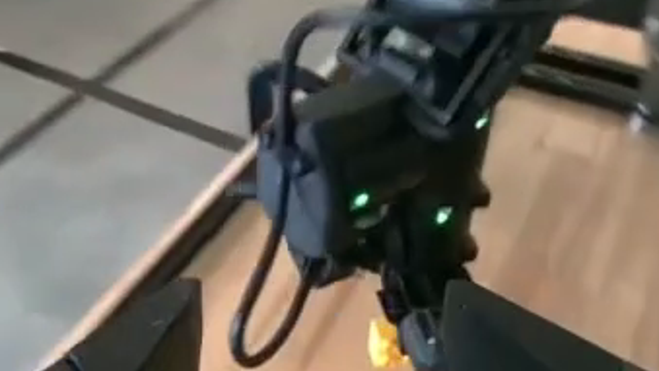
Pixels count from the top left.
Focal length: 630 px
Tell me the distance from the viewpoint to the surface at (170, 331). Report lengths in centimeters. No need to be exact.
approx. 8 cm

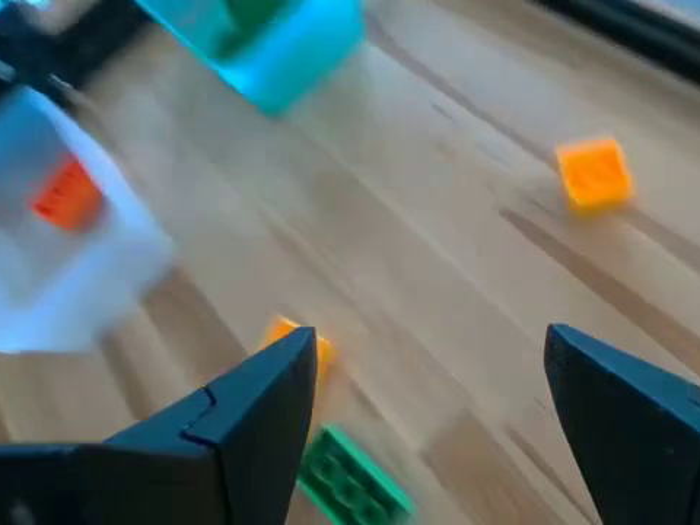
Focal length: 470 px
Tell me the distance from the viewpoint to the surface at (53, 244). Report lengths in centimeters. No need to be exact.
approx. 42 cm

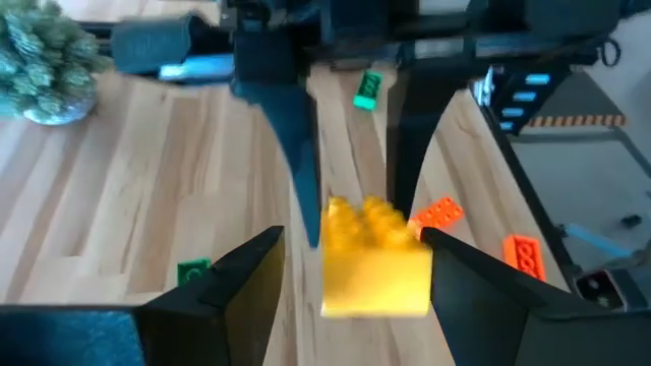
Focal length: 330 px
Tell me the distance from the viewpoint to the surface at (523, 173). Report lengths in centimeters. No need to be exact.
approx. 47 cm

